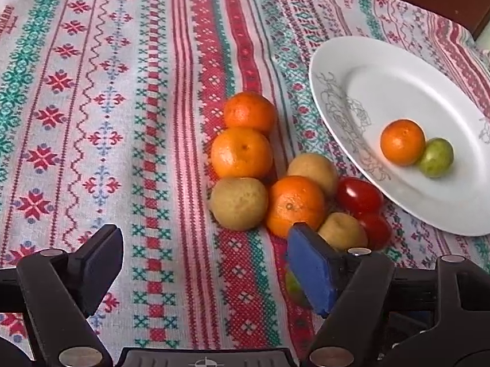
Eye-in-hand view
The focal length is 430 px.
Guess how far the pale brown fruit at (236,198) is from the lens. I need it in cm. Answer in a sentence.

From the lens, the pale brown fruit at (236,198) is about 19.8 centimetres away.

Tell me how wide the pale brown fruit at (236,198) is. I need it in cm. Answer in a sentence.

The width across the pale brown fruit at (236,198) works out to 2.8 centimetres.

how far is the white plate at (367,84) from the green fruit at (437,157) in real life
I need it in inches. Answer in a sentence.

As the crow flies, the green fruit at (437,157) to the white plate at (367,84) is 3.7 inches.

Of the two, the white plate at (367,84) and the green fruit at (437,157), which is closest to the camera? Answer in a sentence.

Between the white plate at (367,84) and the green fruit at (437,157), the one more in the foreground is the green fruit.

